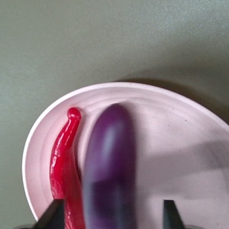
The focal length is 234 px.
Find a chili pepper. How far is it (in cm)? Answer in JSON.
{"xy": [65, 167], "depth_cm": 19.1}
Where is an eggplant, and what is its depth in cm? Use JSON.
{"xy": [110, 179], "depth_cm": 16.0}
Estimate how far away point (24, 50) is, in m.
0.19
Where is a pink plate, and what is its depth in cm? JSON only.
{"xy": [216, 167], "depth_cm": 16.5}
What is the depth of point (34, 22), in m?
0.18
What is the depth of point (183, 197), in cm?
18.5
